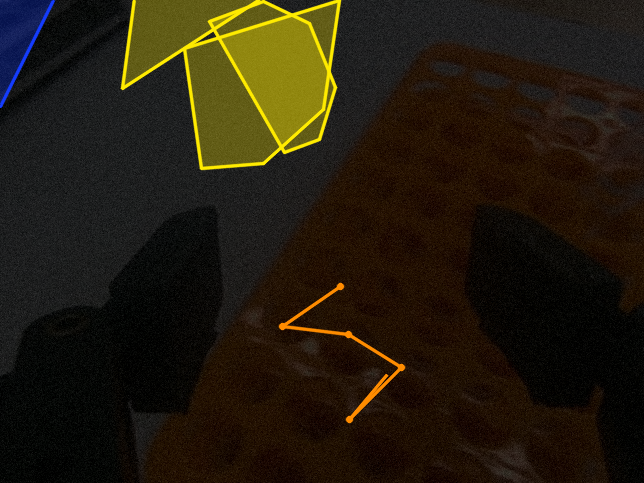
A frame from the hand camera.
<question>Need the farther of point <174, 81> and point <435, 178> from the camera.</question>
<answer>Point <174, 81>.</answer>
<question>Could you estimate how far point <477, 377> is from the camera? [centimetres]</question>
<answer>13.6 cm.</answer>
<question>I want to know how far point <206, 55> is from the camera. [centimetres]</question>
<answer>32.1 cm.</answer>
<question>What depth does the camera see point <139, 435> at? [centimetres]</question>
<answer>17.4 cm.</answer>
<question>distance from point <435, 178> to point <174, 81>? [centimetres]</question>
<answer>21.3 cm.</answer>
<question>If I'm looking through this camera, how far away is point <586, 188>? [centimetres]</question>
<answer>17.5 cm.</answer>
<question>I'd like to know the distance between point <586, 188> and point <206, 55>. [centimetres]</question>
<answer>26.7 cm.</answer>
